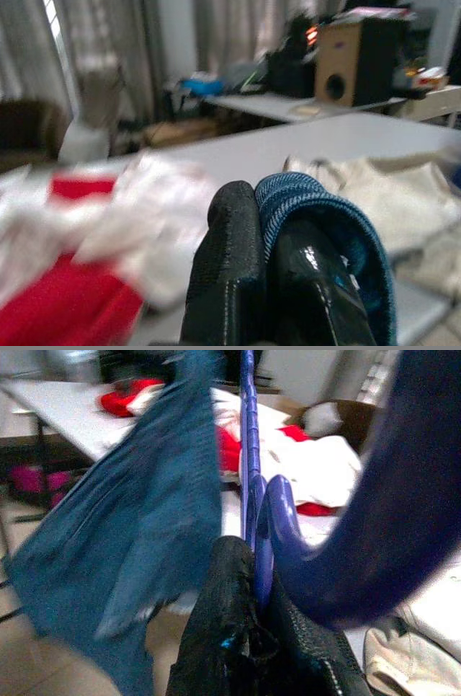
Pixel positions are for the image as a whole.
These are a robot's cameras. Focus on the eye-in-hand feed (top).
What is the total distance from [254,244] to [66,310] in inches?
7.77

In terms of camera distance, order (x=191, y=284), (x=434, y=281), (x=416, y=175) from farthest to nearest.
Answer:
(x=416, y=175) > (x=434, y=281) > (x=191, y=284)

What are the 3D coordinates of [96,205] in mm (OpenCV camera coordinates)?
(-140, 33, 302)

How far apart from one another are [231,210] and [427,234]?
351mm

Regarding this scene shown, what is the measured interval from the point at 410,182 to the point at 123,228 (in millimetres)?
430

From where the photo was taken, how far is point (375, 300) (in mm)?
69

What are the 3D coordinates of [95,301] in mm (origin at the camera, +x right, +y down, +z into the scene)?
(-100, 92, 213)

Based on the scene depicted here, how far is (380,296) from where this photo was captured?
2.69 inches

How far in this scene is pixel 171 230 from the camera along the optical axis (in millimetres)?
296

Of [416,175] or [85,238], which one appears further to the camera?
[416,175]

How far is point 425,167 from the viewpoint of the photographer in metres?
0.47

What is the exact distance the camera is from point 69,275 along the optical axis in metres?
0.23

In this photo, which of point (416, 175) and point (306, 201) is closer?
point (306, 201)

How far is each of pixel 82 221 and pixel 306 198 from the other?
0.874ft

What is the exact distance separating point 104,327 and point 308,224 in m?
0.20

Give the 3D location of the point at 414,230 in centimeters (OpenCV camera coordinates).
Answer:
(20.9, 6.5, 33.3)

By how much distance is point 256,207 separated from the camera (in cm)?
7.6

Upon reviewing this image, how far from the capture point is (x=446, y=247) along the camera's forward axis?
34.7cm

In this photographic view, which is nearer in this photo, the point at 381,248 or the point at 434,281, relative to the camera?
the point at 381,248

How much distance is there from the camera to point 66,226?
0.27 m

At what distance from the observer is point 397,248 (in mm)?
312

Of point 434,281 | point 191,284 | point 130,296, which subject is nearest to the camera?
point 191,284
